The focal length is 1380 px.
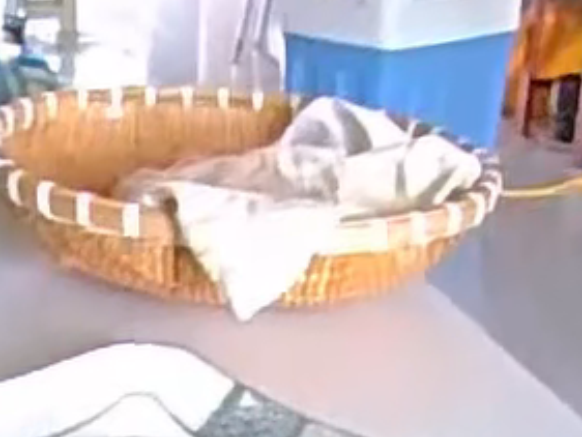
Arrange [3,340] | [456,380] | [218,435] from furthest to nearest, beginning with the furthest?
[3,340], [456,380], [218,435]

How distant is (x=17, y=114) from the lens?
92.1 cm

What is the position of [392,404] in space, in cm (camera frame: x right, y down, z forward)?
(5.8, 10.6, 78.4)

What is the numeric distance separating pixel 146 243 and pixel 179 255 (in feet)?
0.062

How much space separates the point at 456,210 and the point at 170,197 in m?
0.165

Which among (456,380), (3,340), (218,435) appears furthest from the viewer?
(3,340)

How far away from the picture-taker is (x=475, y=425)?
744mm

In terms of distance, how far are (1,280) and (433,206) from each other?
0.298 meters

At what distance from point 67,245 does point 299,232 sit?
12.8 cm

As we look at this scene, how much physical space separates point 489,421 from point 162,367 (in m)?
0.193

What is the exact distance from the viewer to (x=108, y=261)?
741mm

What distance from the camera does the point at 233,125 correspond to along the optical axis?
1.011 meters

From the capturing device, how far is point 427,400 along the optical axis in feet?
2.536

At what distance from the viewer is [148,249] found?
0.730 metres

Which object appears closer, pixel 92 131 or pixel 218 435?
pixel 218 435

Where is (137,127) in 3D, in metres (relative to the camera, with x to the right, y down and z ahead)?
(-0.108, -0.064, 0.970)

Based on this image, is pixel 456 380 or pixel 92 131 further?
pixel 92 131

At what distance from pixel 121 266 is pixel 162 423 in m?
0.139

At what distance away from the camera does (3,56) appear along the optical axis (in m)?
1.086

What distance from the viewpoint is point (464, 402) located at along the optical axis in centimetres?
76.1

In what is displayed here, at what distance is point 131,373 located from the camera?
651 millimetres

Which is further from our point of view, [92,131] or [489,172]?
[92,131]

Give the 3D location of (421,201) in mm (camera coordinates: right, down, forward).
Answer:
(72, -9, 778)
